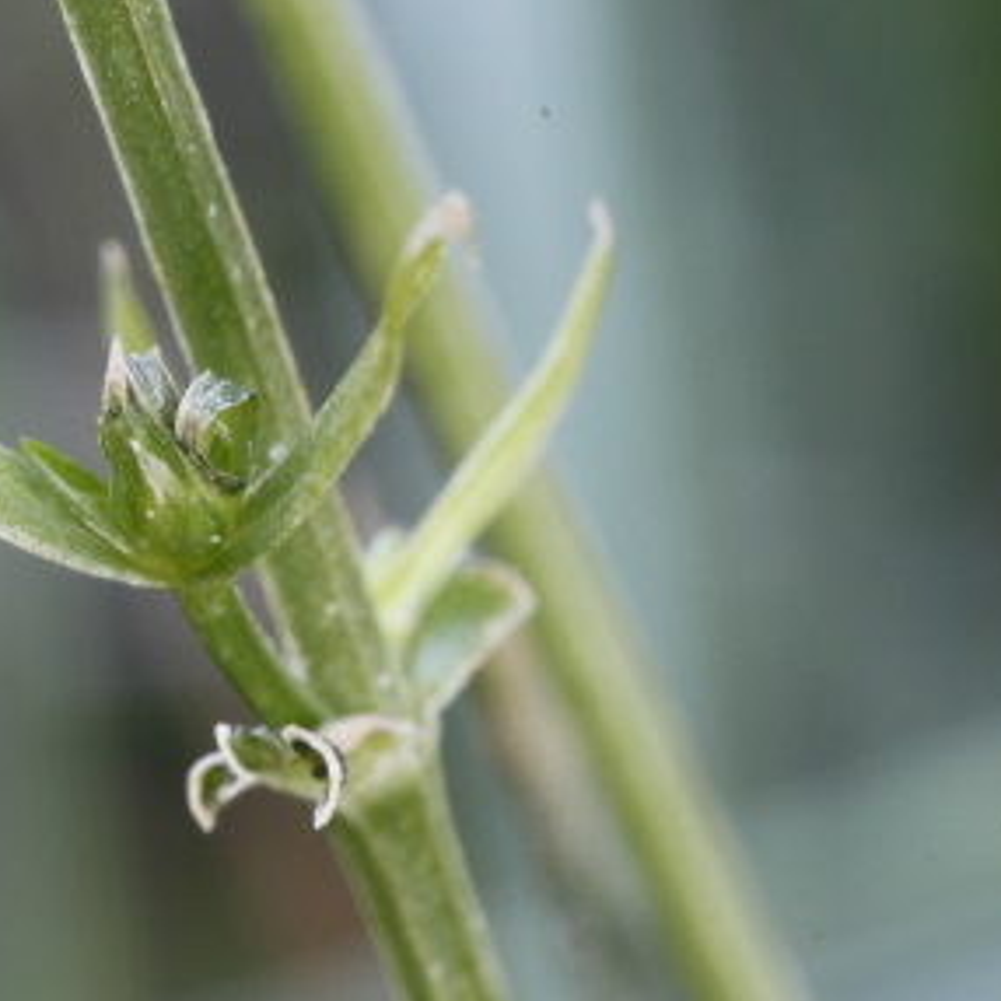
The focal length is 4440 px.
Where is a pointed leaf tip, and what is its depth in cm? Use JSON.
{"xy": [495, 453], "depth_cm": 10.4}
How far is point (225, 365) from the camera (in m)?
0.095
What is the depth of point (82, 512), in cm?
9.4
